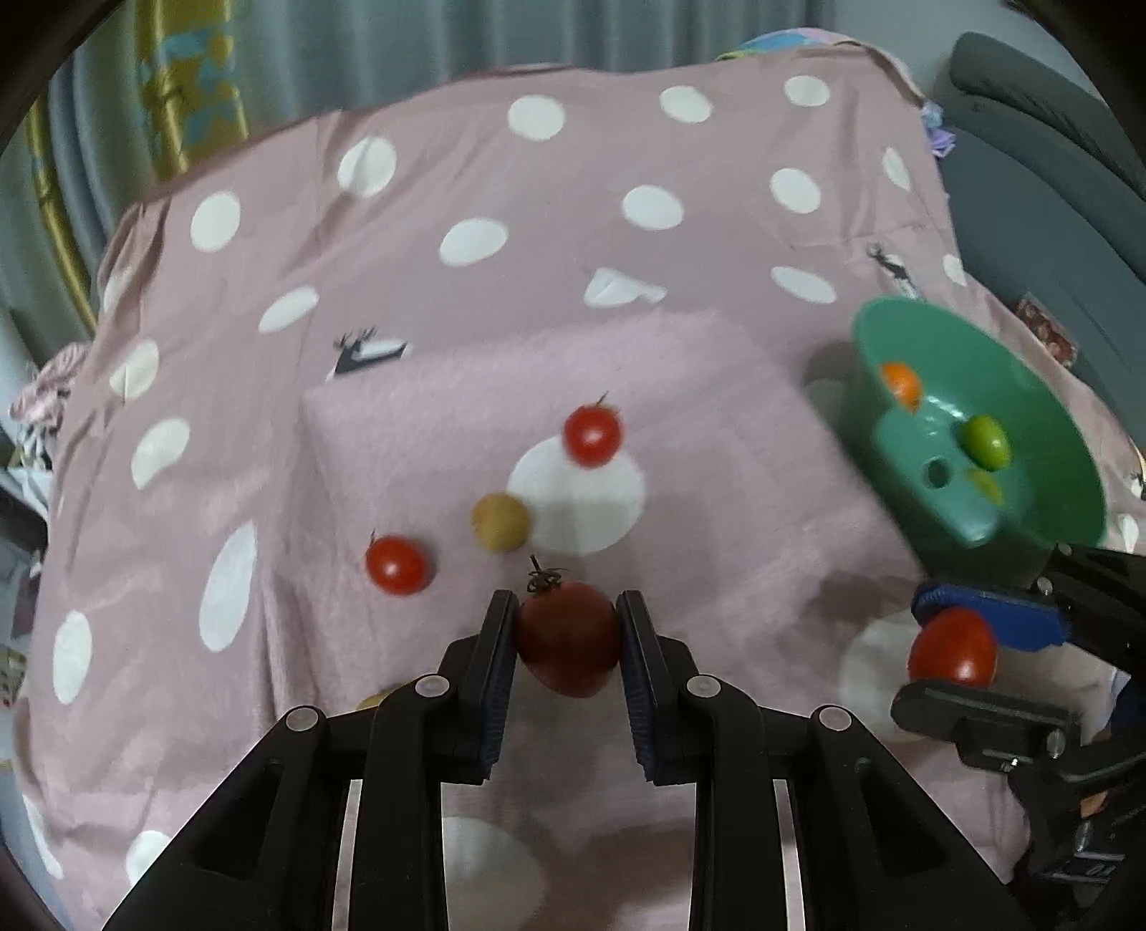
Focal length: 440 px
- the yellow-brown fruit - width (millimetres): 27
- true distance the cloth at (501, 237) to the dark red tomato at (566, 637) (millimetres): 405
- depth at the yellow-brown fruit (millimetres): 189
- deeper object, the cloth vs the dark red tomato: cloth
